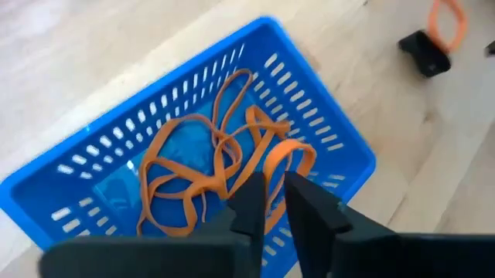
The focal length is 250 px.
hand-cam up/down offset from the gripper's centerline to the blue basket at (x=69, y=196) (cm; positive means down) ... 1.2
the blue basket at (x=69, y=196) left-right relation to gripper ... left
